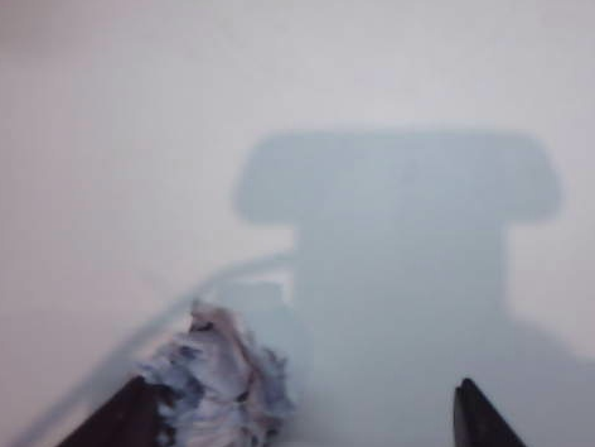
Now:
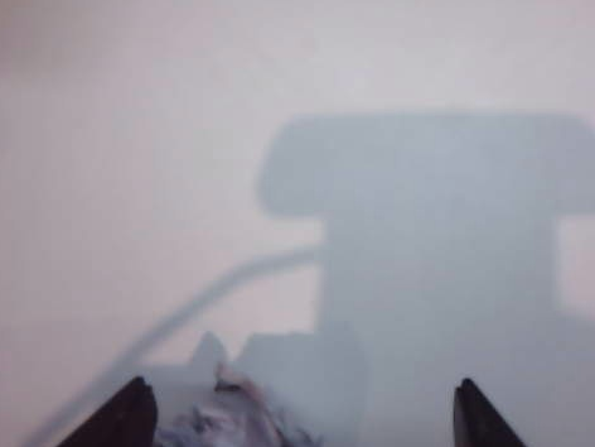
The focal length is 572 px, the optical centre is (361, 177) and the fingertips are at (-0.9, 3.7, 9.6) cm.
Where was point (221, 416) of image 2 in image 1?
[195, 346]
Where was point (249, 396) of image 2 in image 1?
[220, 334]
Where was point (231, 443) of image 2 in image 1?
[204, 368]
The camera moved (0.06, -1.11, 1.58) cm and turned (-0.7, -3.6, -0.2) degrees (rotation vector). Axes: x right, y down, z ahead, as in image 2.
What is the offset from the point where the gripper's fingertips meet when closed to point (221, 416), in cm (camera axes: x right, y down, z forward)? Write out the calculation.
Match in image 1: (195, 346)
Lens distortion: small
Without the rotation = (195, 346) rotated by (0.7, 3.6, 0.2) degrees = (233, 335)
Shift in y = 335 − 416 = -81 px
Pixels from centre = 335 − 177 = 158 px
Depth = (focal length × move down − pixels from centre × move ahead) ÷ shift = (572 × (-1.11) − 158 × 1.58) ÷ (-81) = (-634.92 − 249.64) ÷ (-81) = -884.56 ÷ (-81) = 10.9 cm
Right of the camera = (x − centre x) × depth ÷ focal length = (221 − 361) × 10.9 ÷ 572 = -2.7 cm
Down from the camera = (y − centre y) × depth ÷ focal length = (416 − 177) × 10.9 ÷ 572 = 4.6 cm
Offset = (right, down, depth) − fingertips = (-2.7, 4.6, 10.9) − (-0.9, 3.7, 9.6) = (-1.8, 0.9, 1.3) cm
Is that point where the fingertips would close? maybe
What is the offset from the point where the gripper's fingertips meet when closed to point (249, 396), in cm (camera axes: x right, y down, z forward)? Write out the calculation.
Match in image 1: (220, 334)
Lens distortion: small
Without the rotation = (220, 334) rotated by (0.7, 3.6, 0.2) degrees = (257, 324)
Shift in y = 324 − 396 = -72 px
Pixels from centre = 324 − 177 = 147 px
Depth = (focal length × move down − pixels from centre × move ahead) ÷ shift = (572 × (-1.11) − 147 × 1.58) ÷ (-72) = (-634.92 − 232.26) ÷ (-72) = -867.18 ÷ (-72) = 12.0 cm
Right of the camera = (x − centre x) × depth ÷ focal length = (249 − 361) × 12.0 ÷ 572 = -2.3 cm
Down from the camera = (y − centre y) × depth ÷ focal length = (396 − 177) × 12.0 ÷ 572 = 4.6 cm
Offset = (right, down, depth) − fingertips = (-2.3, 4.6, 12.0) − (-0.9, 3.7, 9.6) = (-1.4, 0.9, 2.4) cm
Is that point where the fingertips would close? no
